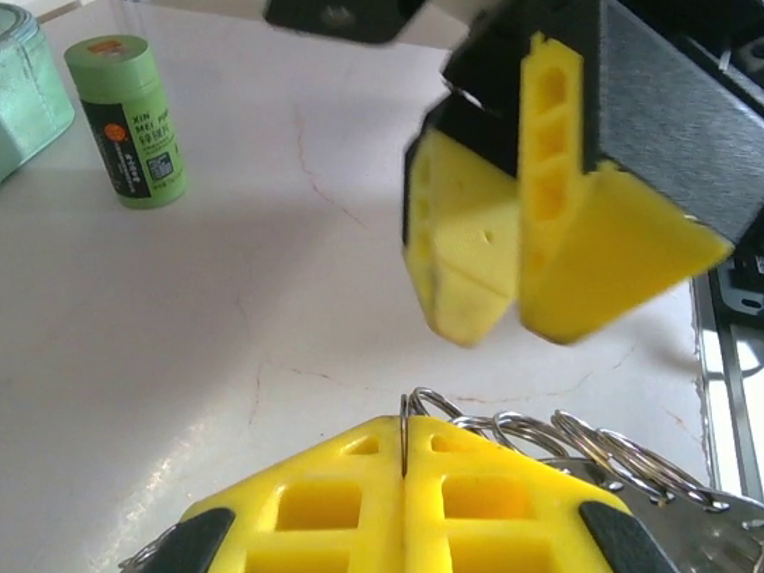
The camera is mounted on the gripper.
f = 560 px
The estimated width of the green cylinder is forty-nine millimetres.
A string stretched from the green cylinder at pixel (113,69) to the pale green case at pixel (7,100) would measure one hundred thirty-six millimetres.
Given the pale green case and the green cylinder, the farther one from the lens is the pale green case.
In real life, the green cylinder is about one hundred fourteen millimetres long.
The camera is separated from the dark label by three hundred forty-four millimetres.
